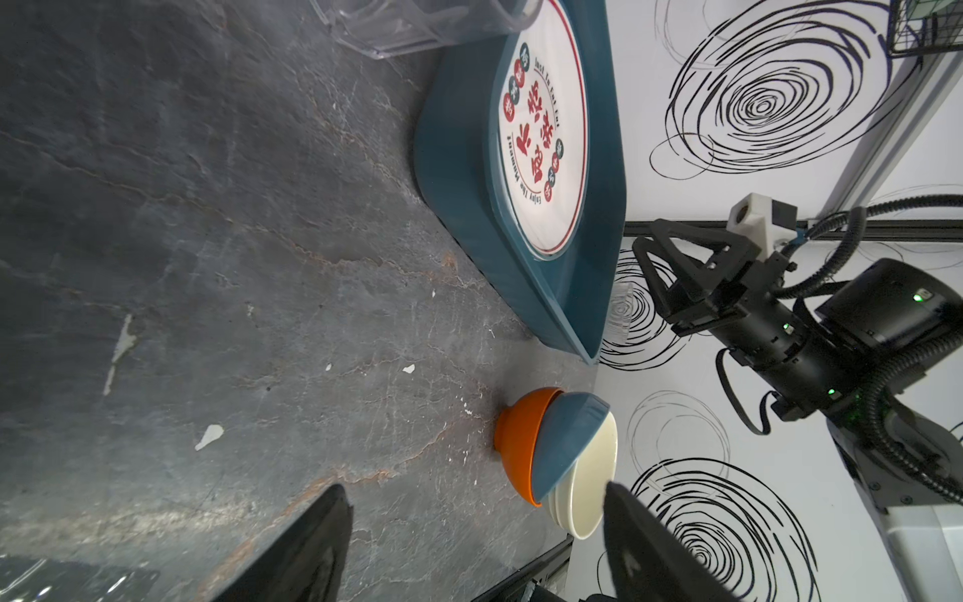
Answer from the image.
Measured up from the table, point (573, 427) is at 3 inches.
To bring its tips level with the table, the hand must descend 5 inches.
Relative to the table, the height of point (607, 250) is 2 inches.
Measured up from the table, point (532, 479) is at 2 inches.
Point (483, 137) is 3 inches above the table.
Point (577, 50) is 2 inches above the table.
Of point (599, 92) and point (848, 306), point (848, 306) is higher.
